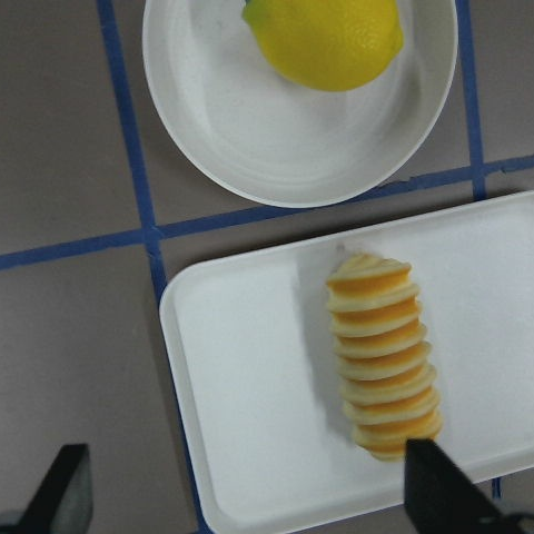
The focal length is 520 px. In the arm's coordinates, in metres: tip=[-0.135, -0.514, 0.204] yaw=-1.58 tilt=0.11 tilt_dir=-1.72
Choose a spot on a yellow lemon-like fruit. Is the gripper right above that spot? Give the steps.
Yellow lemon-like fruit: at (324, 39)
Spot straight below the gripper: (191, 312)
Error right in the image ≈ 0.072 m
Error up in the image ≈ 0.166 m
Image right, in the arm's axes = (cos(yaw), sin(yaw)) = (cos(-1.58), sin(-1.58)) = (-0.009, -1.000)
Image up, in the arm's axes = (-sin(yaw), cos(yaw)) = (1.000, -0.009)
Move = error right × image right + error up × image up = 0.072 × (-0.009, -1.000) + 0.166 × (1.000, -0.009) = (0.165, -0.073) m
Goal = tip + move = (-0.135, -0.514) + (0.165, -0.073) = (0.030, -0.587) m
Length of the move = √(0.165² + (-0.073)²) = 0.180 m
Lined up (within 0.02 m)? 0.180 ≥ 0.02, so no
